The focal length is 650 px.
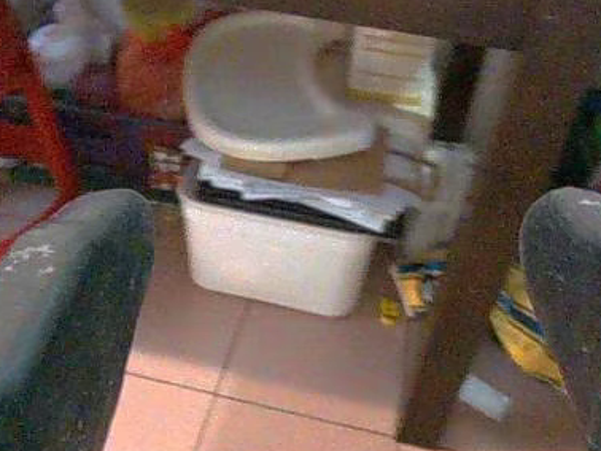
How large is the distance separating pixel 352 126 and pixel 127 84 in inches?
17.34

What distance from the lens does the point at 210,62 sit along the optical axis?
1088mm

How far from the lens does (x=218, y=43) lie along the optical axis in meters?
1.118

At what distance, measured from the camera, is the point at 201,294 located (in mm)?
1072

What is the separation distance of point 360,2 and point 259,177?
1.409ft

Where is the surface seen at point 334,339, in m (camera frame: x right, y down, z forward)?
(0.054, 0.177, 1.029)

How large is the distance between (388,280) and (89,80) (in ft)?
2.137

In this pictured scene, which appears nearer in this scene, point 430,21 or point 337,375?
point 430,21

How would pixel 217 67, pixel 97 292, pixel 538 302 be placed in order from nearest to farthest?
1. pixel 97 292
2. pixel 538 302
3. pixel 217 67

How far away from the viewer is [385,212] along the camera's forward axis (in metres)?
0.902

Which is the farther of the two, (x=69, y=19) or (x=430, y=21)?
(x=69, y=19)

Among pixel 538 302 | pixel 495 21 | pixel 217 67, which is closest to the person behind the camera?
pixel 538 302

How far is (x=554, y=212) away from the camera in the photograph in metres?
0.095

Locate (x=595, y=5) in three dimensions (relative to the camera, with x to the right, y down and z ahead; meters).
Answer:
(0.225, -0.168, 0.485)

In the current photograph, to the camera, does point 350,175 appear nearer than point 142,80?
Yes

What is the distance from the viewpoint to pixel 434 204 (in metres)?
1.056

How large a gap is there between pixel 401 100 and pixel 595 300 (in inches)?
41.00

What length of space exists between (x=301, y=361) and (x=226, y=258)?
19.3cm

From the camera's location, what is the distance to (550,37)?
0.507 meters

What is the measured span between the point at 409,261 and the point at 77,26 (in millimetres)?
725

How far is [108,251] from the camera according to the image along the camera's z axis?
80 millimetres

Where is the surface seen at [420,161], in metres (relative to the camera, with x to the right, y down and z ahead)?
(0.188, -0.101, 1.013)

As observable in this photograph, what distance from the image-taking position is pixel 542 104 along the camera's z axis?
547 millimetres
